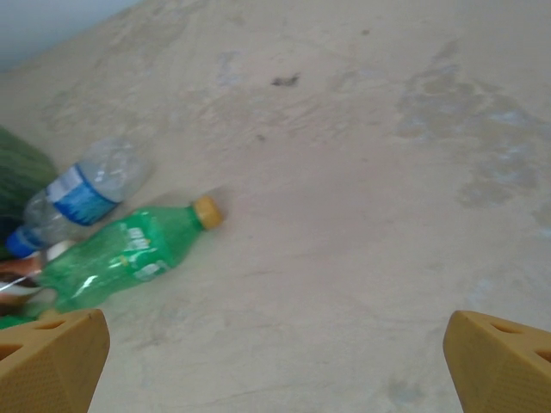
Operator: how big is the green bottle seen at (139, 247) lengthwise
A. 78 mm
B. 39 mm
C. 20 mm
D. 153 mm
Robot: D
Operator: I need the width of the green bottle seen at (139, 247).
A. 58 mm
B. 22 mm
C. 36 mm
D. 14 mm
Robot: A
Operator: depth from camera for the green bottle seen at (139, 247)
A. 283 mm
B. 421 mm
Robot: A
